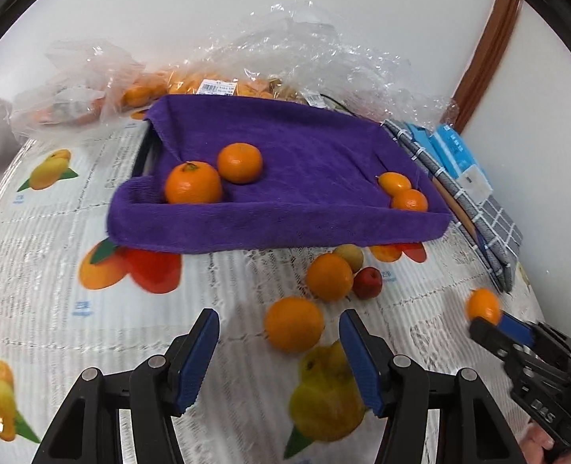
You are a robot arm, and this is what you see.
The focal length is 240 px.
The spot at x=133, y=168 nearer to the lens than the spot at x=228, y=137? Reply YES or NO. YES
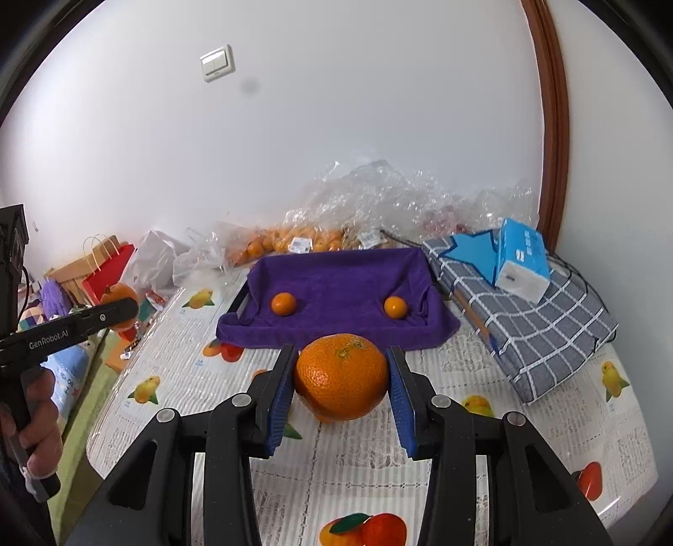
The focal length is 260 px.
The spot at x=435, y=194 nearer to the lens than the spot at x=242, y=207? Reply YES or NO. YES
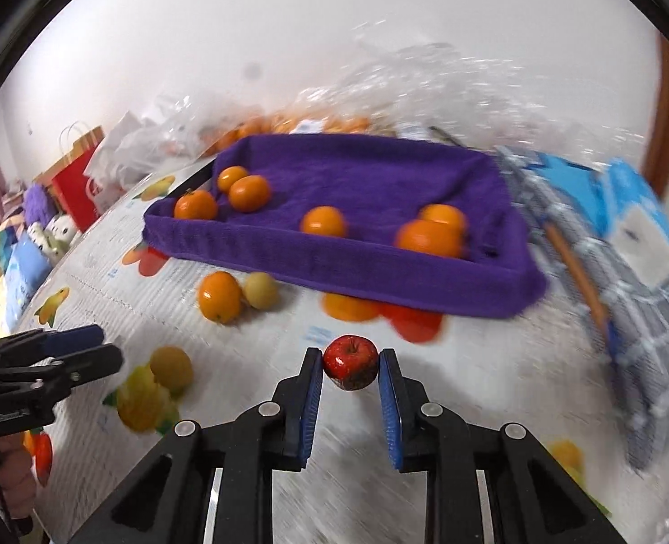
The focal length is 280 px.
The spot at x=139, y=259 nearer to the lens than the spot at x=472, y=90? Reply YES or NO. YES
